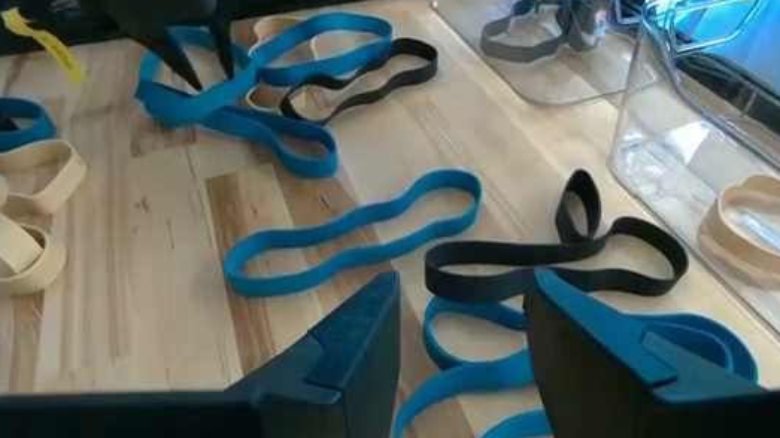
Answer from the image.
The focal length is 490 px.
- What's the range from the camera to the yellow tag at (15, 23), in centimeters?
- 25.2 cm
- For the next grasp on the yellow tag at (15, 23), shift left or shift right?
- Left
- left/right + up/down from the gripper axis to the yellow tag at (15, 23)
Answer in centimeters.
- Left by 22.5 cm, up by 5.8 cm
